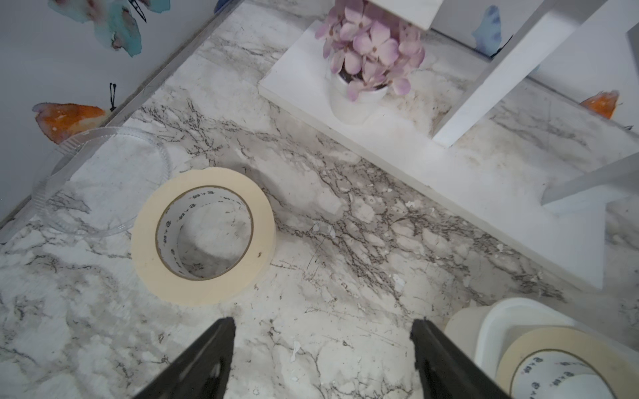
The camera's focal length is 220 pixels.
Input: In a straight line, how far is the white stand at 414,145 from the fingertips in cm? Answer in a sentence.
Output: From the fingertips, the distance to the white stand at 414,145 comes to 25.2 centimeters.
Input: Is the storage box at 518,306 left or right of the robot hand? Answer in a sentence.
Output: For alignment with the storage box at 518,306, the direction of travel is right.
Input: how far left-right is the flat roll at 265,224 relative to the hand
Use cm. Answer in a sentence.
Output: Compared with the fingertips, the flat roll at 265,224 sits off to the side by 5.3 centimeters to the left.
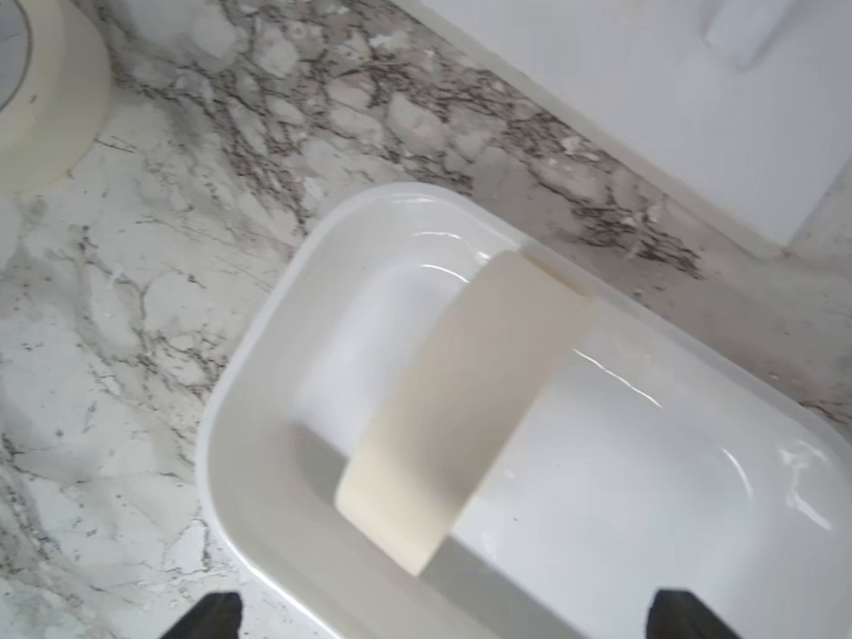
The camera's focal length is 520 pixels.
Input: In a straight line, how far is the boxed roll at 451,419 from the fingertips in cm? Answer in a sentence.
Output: From the fingertips, the distance to the boxed roll at 451,419 comes to 6.0 centimeters.
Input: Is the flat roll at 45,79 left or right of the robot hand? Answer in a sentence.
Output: For alignment with the flat roll at 45,79, the direction of travel is left.
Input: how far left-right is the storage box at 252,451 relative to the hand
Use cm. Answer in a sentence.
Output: Compared with the fingertips, the storage box sits off to the side by 8.9 centimeters to the left.
